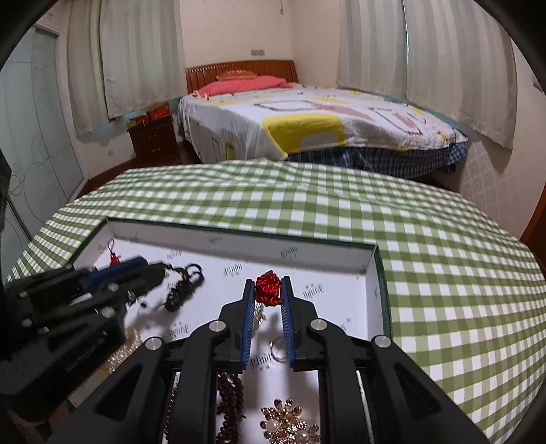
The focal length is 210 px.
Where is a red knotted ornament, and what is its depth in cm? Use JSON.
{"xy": [268, 290], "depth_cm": 11.2}
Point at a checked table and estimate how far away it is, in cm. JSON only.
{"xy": [443, 273], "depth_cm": 16.5}
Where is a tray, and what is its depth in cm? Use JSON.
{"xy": [372, 273], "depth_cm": 15.9}
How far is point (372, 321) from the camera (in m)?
0.133
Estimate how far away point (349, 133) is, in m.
0.463
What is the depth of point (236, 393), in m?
0.100
